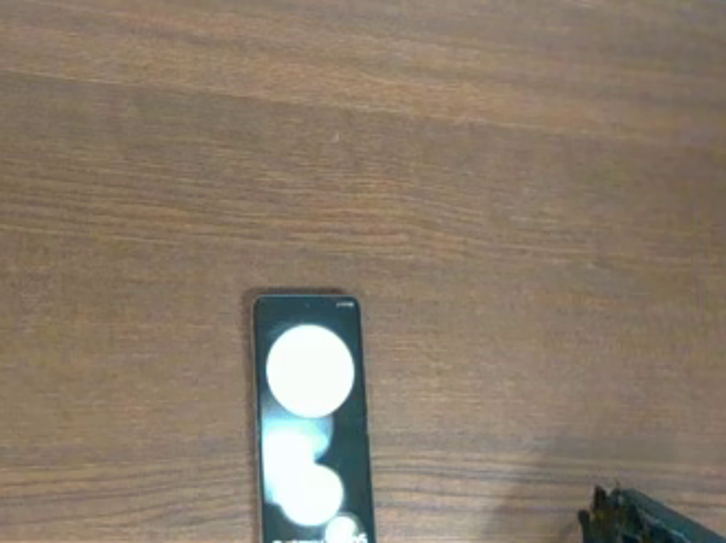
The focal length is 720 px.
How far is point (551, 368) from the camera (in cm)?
49.5
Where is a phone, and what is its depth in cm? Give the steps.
Pixel: (309, 366)
Edge pixels: (259, 434), (366, 429)
Size in pixels = sqrt((366 - 259)**2 + (434 - 429)**2) = 107 px
Actual size ~ 6.8 cm
Depth = focal length * actual size / size in pixels = 720 * 6.8 / 107 = 45.8 cm
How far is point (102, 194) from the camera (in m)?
0.450
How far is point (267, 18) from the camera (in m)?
0.505
